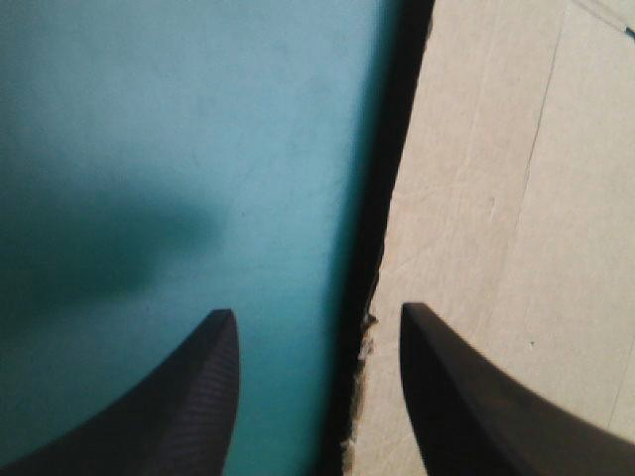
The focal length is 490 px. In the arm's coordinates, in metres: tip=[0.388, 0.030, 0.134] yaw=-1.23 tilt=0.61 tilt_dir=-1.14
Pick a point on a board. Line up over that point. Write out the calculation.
Board: at (506, 198)
Where the gripper would land: (233, 277)
Offset right in the picture ≈ 0.138 m
Offset up in the picture ≈ 0.001 m
Picture right, in the arm's axes = (cos(yaw), sin(yaw)) = (cos(-1.23), sin(-1.23)) = (0.334, -0.942)
Picture up, in the arm's axes = (-sin(yaw), cos(yaw)) = (0.942, 0.334)
Move = offset right * picture right + offset up * picture up = 0.138 * (0.334, -0.942) + 0.001 * (0.942, 0.334) = (0.047, -0.130) m
Target = tip + move = (0.388, 0.030) + (0.047, -0.130) = (0.435, -0.100) m
Length of the move = sqrt(0.047^2 + (-0.130)^2) = 0.138 m
Lined up already (within 0.02 m)? 0.138 >= 0.02, so no
